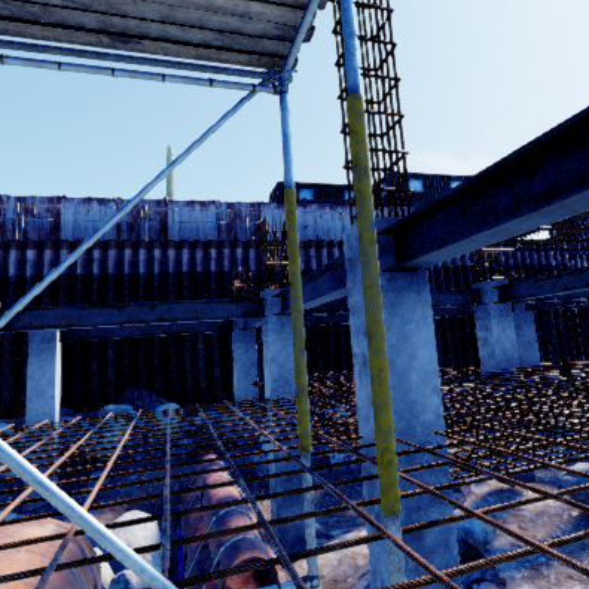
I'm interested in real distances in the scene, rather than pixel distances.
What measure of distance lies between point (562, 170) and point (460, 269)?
1995 centimetres

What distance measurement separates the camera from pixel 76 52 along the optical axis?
3.58 meters

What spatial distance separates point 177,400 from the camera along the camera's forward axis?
59.0ft

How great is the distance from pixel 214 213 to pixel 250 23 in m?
18.5

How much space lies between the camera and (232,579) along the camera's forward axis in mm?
7028

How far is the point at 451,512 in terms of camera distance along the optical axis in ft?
13.8

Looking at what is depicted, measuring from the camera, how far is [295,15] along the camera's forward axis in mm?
3224

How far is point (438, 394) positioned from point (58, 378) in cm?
1150

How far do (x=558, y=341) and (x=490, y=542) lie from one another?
1802 centimetres

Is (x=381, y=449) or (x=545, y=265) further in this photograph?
(x=545, y=265)

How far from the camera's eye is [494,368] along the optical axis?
33.6ft

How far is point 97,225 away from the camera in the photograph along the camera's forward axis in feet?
66.6

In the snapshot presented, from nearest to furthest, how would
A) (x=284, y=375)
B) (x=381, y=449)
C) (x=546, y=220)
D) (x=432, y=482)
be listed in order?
(x=381, y=449) → (x=546, y=220) → (x=432, y=482) → (x=284, y=375)

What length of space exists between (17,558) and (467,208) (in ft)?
13.3

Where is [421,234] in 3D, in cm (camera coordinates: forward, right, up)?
(385, 108, 51)

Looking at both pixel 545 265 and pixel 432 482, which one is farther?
pixel 545 265

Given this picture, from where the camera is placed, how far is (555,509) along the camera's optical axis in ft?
27.3

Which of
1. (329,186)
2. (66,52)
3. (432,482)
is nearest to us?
(66,52)

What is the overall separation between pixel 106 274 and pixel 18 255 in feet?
9.15

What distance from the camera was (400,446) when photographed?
416cm

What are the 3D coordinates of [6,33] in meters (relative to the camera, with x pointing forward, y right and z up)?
(3.41, -1.96, 1.81)

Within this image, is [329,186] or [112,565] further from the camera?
[329,186]

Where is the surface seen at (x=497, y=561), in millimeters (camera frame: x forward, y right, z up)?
(1862, 803, -1039)
